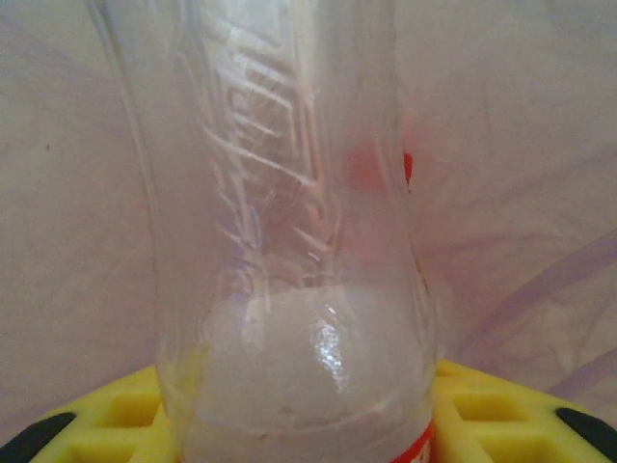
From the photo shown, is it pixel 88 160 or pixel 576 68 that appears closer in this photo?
pixel 576 68

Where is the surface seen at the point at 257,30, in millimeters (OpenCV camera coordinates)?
(-17, -65, 123)

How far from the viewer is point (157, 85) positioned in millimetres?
128

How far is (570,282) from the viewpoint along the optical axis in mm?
158

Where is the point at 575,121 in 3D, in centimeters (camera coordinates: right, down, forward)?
(8.5, -3.5, 12.0)

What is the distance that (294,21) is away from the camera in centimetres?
12.4

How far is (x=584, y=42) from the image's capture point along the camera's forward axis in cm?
10.3

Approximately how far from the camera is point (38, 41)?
4.60 inches

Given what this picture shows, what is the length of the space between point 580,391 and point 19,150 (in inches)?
9.31

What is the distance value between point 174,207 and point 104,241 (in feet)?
0.107

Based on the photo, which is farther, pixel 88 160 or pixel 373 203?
pixel 373 203

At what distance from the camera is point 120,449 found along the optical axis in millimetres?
56

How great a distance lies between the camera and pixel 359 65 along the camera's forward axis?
0.139 metres

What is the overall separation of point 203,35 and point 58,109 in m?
0.059

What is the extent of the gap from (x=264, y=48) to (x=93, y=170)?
0.077 meters

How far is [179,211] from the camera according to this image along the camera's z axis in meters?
0.145
